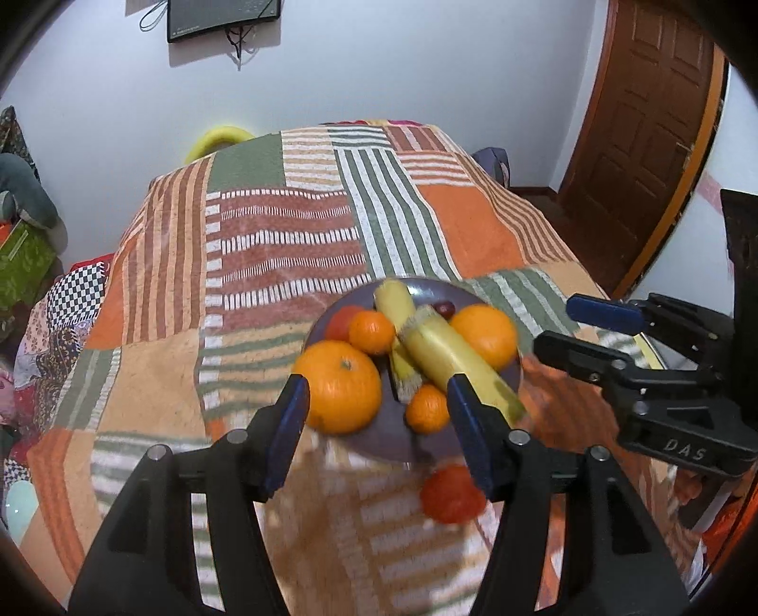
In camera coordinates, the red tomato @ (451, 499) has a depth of 149 millimetres.
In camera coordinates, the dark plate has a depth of 205 millimetres.
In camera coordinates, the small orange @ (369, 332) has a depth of 200 millimetres.
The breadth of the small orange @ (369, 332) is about 33 millimetres.
